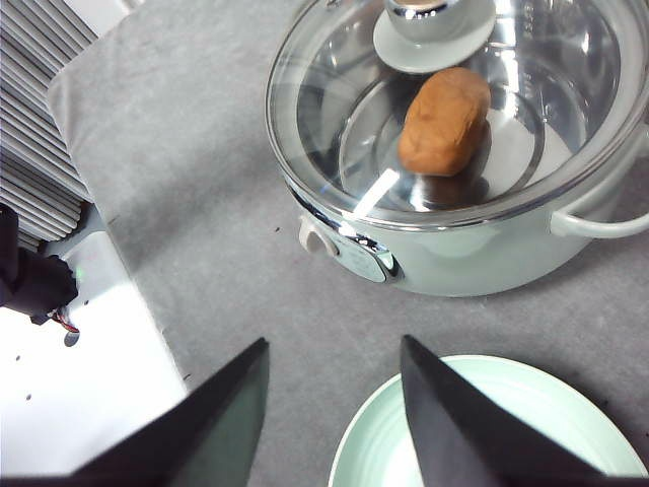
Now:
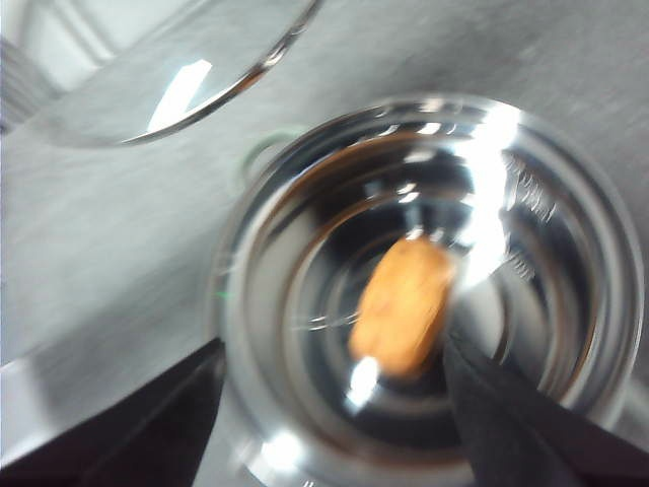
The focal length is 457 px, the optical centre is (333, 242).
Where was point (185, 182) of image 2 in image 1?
[241, 76]
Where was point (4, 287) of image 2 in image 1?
[85, 175]
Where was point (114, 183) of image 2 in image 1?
[178, 84]
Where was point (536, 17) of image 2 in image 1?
out of view
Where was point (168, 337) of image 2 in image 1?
[232, 199]
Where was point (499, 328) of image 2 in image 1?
[530, 150]
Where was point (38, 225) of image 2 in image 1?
[112, 124]
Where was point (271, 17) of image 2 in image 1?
out of view
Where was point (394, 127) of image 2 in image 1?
out of view
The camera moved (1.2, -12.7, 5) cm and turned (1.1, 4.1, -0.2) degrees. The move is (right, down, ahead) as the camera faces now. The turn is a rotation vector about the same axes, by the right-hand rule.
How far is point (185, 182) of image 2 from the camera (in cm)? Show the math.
Same point in image 1: (241, 76)
Lens distortion: small
Corrected for the turn = (241, 76) rotated by (-1.1, -4.1, 0.2) degrees = (208, 83)
Shift in y = 83 - 182 = -99 px
Pixels from centre = 83 - 242 = -159 px
Depth = (focal length · move down - pixels from centre · move ahead) / shift = (457 · (-12.7) - (-159) · 5) / (-99) = (-5803.9 - (-795)) / (-99) = -5008.9 / (-99) = 50.6 cm
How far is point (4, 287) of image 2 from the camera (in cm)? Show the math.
Same point in image 1: (85, 175)
Lens distortion: small
Corrected for the turn = (85, 175) rotated by (-1.1, -4.1, 0.2) degrees = (42, 180)
Shift in y = 180 - 287 = -107 px
Pixels from centre = 180 - 242 = -62 px
Depth = (focal length · move down - pixels from centre · move ahead) / shift = (457 · (-12.7) - (-62) · 5) / (-107) = (-5803.9 - (-310)) / (-107) = -5493.9 / (-107) = 51.3 cm
